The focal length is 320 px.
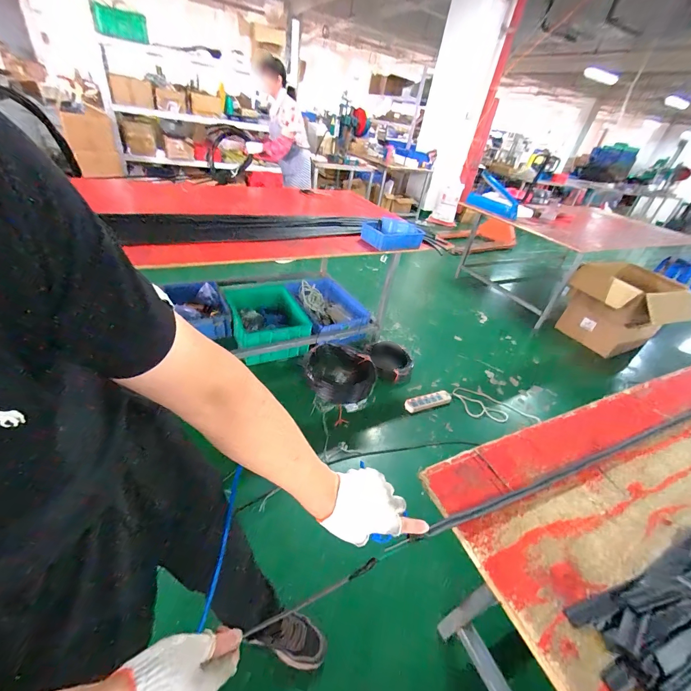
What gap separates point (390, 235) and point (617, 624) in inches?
60.10

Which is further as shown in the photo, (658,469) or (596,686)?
(658,469)

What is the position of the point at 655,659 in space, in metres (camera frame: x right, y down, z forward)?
(0.406, 0.411, 0.421)

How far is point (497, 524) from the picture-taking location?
559 millimetres

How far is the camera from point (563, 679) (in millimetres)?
413

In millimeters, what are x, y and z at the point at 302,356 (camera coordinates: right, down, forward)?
(-252, 63, 1908)

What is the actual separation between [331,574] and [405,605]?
25.8 cm

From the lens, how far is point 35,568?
0.366m

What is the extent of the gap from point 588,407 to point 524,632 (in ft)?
1.946

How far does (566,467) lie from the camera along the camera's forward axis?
67.5cm

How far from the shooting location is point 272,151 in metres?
2.477

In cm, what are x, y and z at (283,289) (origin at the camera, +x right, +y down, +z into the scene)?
(-42.5, -38.2, 220.9)

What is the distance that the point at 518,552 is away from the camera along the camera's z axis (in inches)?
20.75

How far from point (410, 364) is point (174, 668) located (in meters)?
1.746

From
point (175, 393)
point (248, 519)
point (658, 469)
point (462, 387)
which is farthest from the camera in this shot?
point (462, 387)

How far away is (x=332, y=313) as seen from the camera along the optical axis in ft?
7.484

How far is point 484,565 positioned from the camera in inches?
19.98

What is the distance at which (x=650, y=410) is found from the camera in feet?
2.827

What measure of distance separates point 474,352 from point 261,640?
6.472 ft

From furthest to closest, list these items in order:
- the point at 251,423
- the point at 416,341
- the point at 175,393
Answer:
the point at 416,341
the point at 251,423
the point at 175,393

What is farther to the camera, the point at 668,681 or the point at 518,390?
the point at 518,390

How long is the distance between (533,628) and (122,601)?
57.1 cm

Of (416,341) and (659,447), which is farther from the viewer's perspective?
(416,341)
